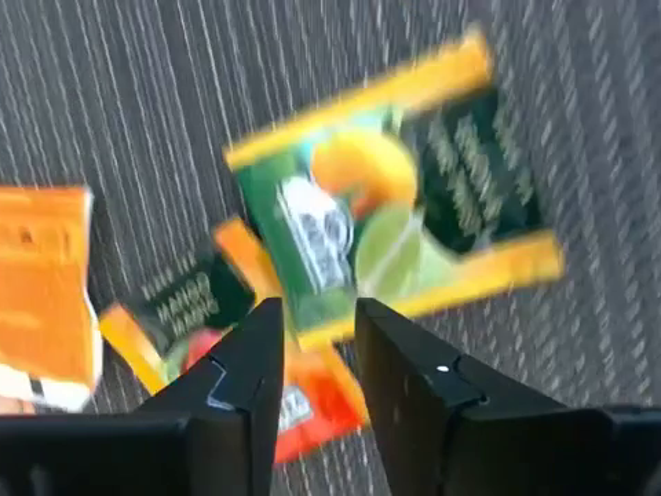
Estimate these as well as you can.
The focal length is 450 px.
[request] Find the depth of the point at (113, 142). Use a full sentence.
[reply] The photo places the point at (113, 142) at a depth of 143 mm.
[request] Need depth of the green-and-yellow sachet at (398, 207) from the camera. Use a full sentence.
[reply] The distance from the camera to the green-and-yellow sachet at (398, 207) is 127 mm.
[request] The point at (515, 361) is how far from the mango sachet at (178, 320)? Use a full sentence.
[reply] A straight line from the mango sachet at (178, 320) to the point at (515, 361) would be 103 mm long.
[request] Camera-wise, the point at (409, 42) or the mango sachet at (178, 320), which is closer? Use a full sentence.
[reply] Of the point at (409, 42) and the mango sachet at (178, 320), the one in front from the camera's view is the point at (409, 42).
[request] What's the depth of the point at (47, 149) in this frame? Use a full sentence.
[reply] The depth of the point at (47, 149) is 147 mm.
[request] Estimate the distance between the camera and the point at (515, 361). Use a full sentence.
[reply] The point at (515, 361) appears at a camera distance of 132 mm.
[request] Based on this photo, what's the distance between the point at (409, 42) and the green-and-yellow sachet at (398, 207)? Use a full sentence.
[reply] The Euclidean distance from the point at (409, 42) to the green-and-yellow sachet at (398, 207) measures 45 mm.
